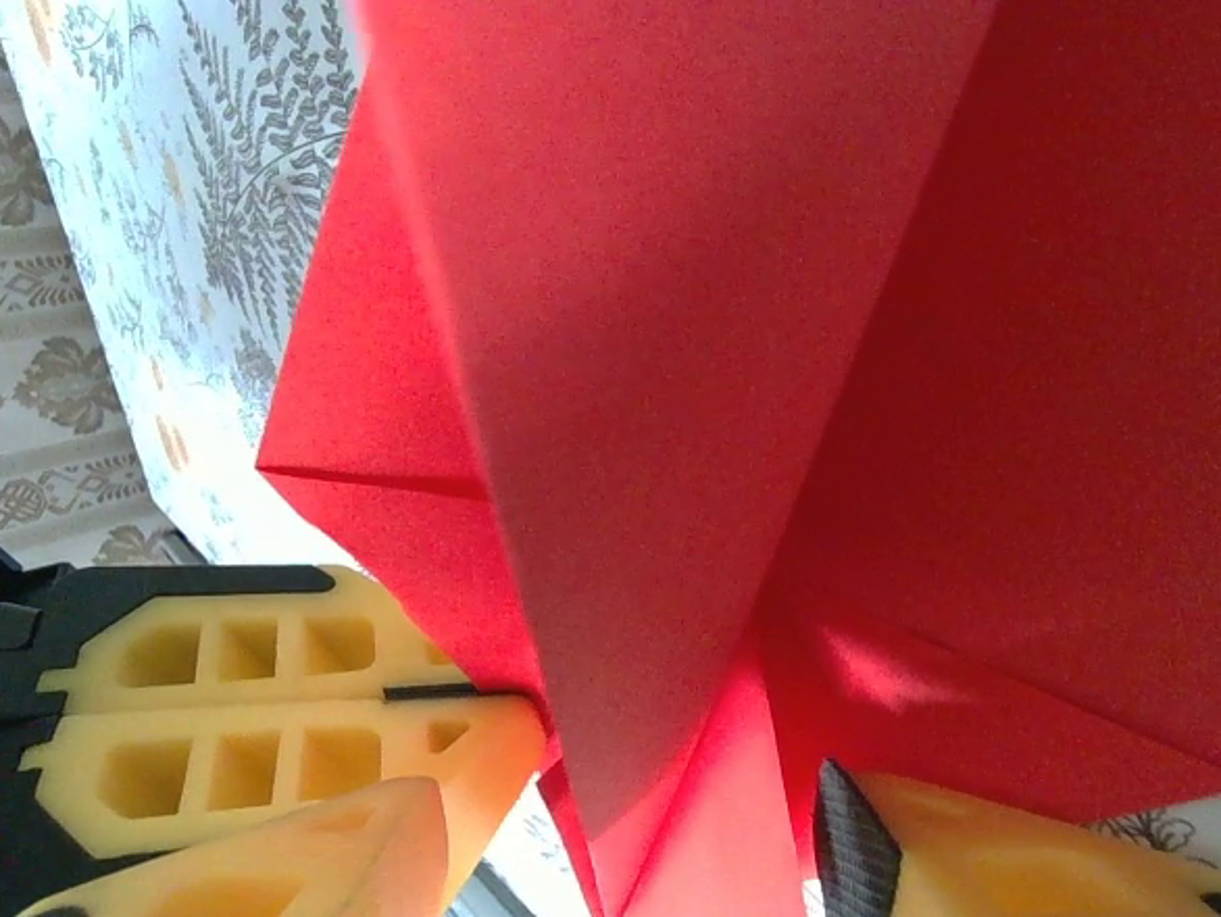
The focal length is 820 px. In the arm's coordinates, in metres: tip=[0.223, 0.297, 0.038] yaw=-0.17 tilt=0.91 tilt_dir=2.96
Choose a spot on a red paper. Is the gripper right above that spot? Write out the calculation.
Red paper: pixel (980, 540)
Where the gripper would land: (750, 739)
Gap right in the picture: about 0.021 m
Gap up in the picture: about 0.034 m
Picture right, in the arm's axes = (cos(yaw), sin(yaw)) = (cos(-0.17), sin(-0.17)) = (0.986, -0.169)
Picture up, in the arm's axes = (-sin(yaw), cos(yaw)) = (0.169, 0.986)
Move = gap right * picture right + gap up * picture up = 0.021 * (0.986, -0.169) + 0.034 * (0.169, 0.986) = (0.026, 0.030) m
New position = tip + move = (0.223, 0.297) + (0.026, 0.030) = (0.249, 0.327) m
Length of the move = sqrt(0.026^2 + 0.030^2) = 0.040 m
Lined up (within 0.02 m)? 0.040 >= 0.02, so no
